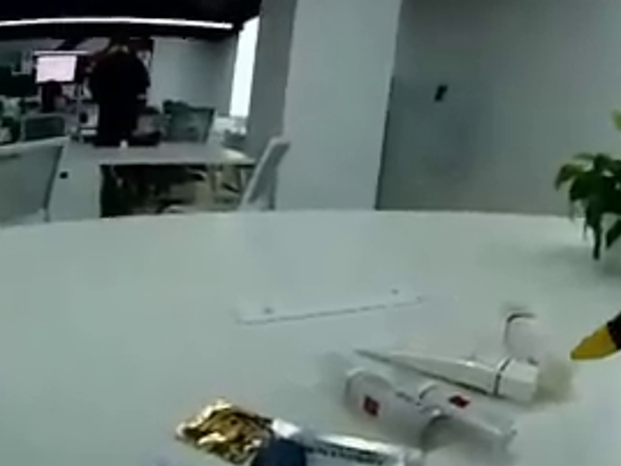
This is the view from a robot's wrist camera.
**Question:** Estimate the distance between the camera and the surface at (313, 381).
**Answer:** 0.44 meters.

**Question:** Is the surface at (209, 300) less than 0.3 meters out from the lens? True or false?
**Answer:** False.

**Question:** Estimate the true distance between the surface at (56, 179) and the surface at (313, 381).
**Answer:** 1.77 meters.

**Question:** How far does the surface at (520, 33) lie from the point of view of this shot?
**Answer:** 3.04 meters.

**Question:** Tell me the distance from the camera to the surface at (592, 75).
**Answer:** 2.53 meters.

**Question:** Say the depth of the surface at (554, 158).
**Answer:** 2.81 meters.

**Question:** does the camera sit more than 1.1 meters from the surface at (364, 272)
True or false?
**Answer:** False.

**Question:** In this picture, how far from the camera is the surface at (56, 179)?
**Answer:** 1.82 meters.

